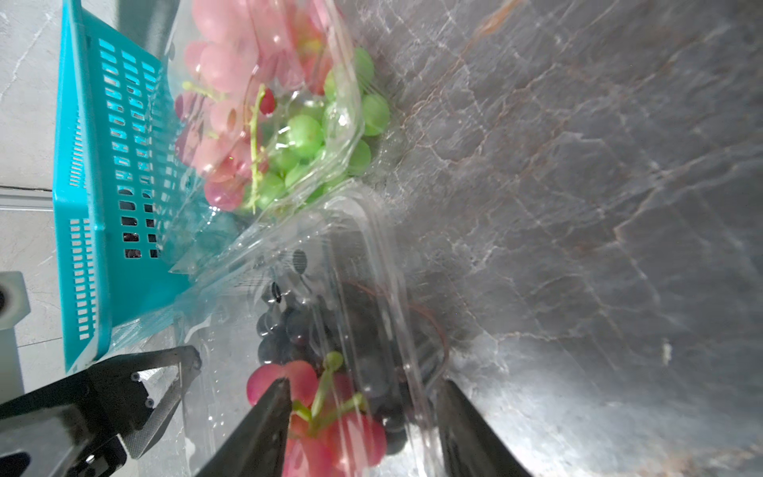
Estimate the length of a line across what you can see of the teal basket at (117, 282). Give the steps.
Actual size: about 21.1 cm
Edges: (105, 24), (126, 323)
Apparent size = sqrt((126 - 105)^2 + (323 - 24)^2) = 300 px
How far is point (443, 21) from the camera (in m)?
0.131
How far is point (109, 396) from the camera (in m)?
0.177
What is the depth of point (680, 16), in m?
0.084
